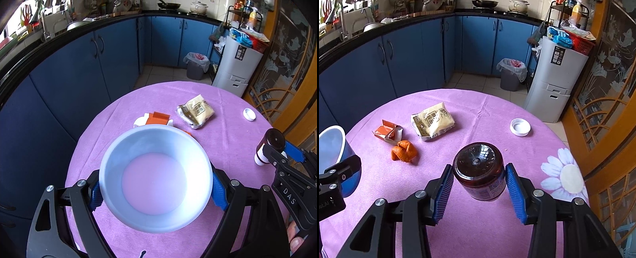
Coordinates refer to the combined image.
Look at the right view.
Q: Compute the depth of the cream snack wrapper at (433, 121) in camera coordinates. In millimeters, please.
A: around 252 millimeters
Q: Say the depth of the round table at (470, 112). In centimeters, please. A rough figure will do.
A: around 31 centimeters
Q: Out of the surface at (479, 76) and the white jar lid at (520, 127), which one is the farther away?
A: the surface at (479, 76)
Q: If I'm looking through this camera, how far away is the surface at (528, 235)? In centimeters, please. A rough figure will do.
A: around 15 centimeters
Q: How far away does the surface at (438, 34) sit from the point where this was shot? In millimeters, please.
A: around 968 millimeters
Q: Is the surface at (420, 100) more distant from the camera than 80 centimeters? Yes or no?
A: no
